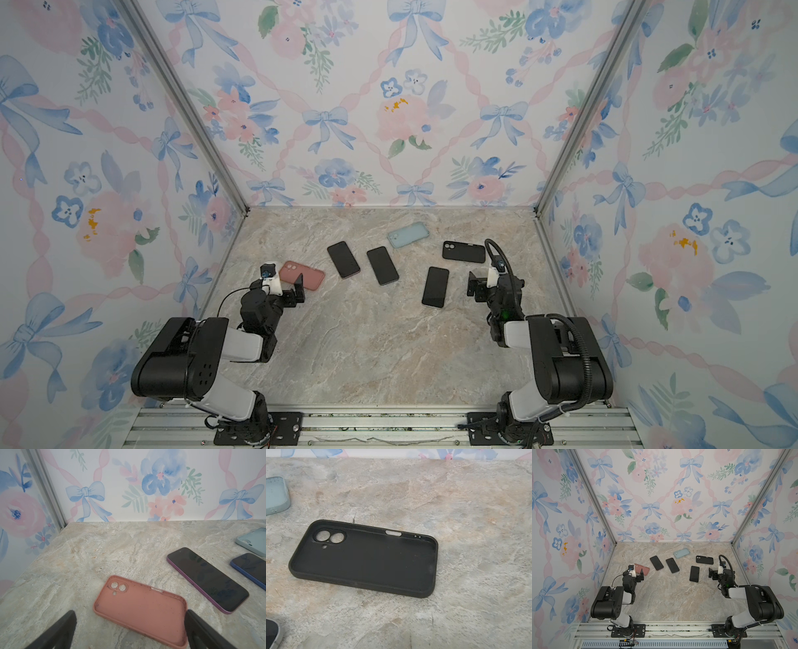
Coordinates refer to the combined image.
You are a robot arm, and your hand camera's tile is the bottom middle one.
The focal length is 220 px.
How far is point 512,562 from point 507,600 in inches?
1.95

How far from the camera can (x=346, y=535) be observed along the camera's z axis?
0.263 meters

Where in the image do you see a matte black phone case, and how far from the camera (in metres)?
(367,558), 0.238 metres

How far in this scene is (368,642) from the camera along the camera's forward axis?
184 mm

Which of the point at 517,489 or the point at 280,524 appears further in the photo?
the point at 517,489

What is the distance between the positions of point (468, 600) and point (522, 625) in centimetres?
4.9

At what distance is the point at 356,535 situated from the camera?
0.858ft

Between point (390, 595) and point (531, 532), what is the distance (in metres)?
0.191

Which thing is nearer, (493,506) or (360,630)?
(360,630)

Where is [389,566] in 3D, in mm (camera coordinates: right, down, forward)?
(-10, 17, 231)

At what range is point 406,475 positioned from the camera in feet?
1.173

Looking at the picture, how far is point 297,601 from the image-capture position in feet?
0.689

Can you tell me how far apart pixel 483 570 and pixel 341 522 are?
0.559 ft

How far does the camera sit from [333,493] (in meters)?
0.326

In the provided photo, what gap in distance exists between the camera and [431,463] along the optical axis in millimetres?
382

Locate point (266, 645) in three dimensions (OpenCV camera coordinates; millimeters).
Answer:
(-105, 71, 172)

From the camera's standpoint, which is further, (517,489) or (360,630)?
(517,489)

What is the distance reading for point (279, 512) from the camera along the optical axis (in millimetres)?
298
